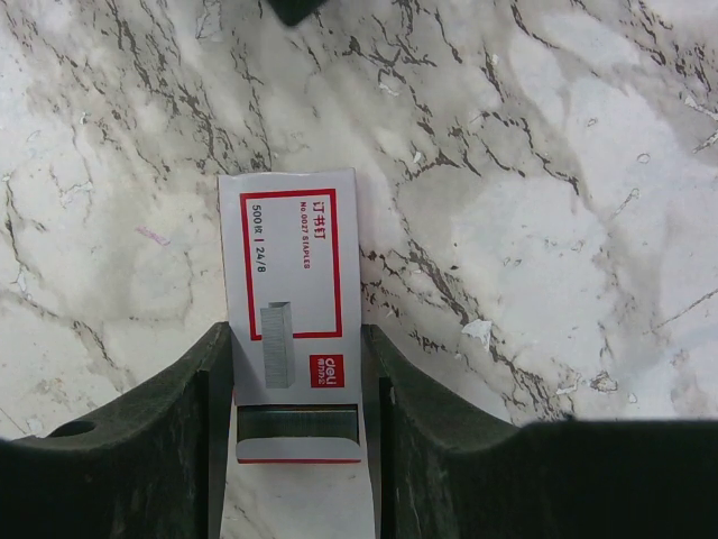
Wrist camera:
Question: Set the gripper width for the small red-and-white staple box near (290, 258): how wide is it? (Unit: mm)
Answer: 39 mm

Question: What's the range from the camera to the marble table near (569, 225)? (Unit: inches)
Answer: 5.7 in

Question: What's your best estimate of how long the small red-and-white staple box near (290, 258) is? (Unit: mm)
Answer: 86 mm

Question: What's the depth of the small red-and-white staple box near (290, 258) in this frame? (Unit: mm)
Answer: 140 mm

